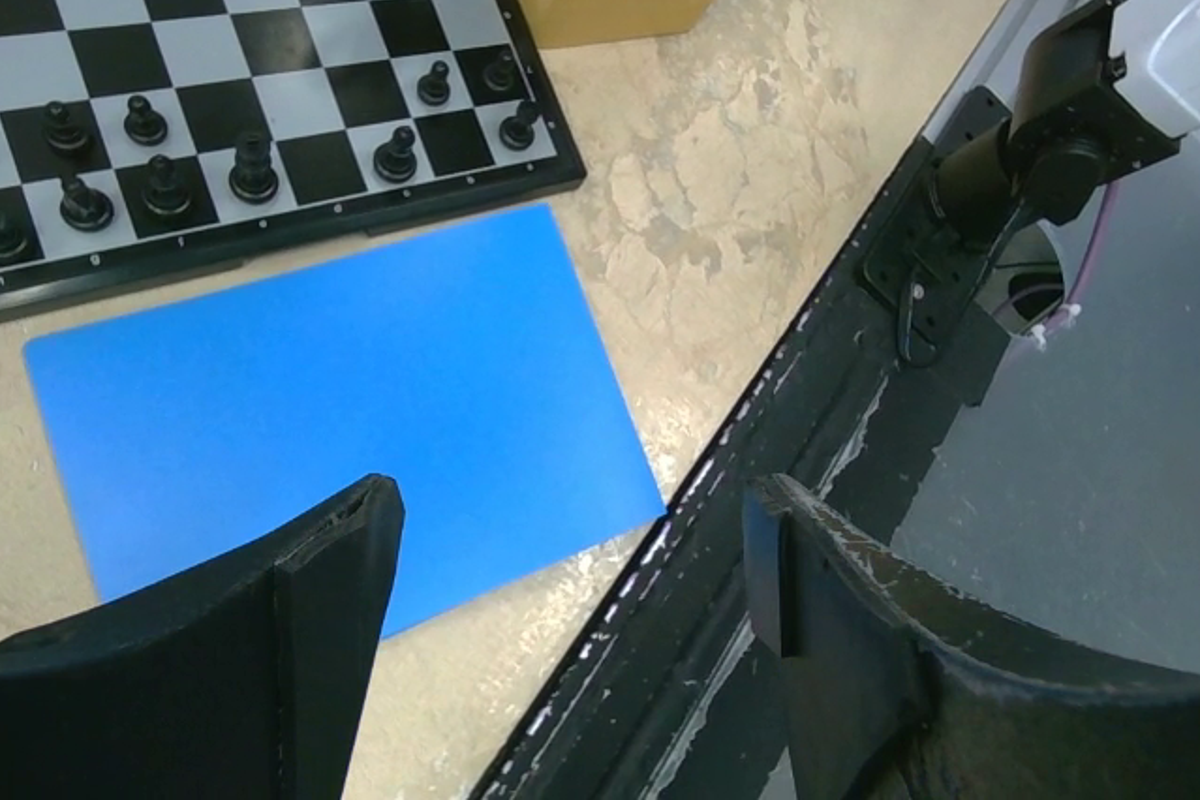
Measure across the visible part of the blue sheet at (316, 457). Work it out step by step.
True span: about 22.4 cm
Opposite edges: (75, 523), (612, 377)
Span in the image = sqrt((612 - 75)^2 + (523 - 377)^2) = 556 px
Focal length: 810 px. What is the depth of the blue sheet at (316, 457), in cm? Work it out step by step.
Distance from the camera = focal length * true span / span in the image = 810 * 22.4 / 556 = 32.6 cm
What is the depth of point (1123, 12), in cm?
38.2
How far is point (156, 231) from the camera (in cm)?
32.3
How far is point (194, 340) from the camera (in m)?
0.329
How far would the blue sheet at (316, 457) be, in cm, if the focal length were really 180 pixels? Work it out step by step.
Distance from the camera = focal length * true span / span in the image = 180 * 22.4 / 556 = 7.3 cm
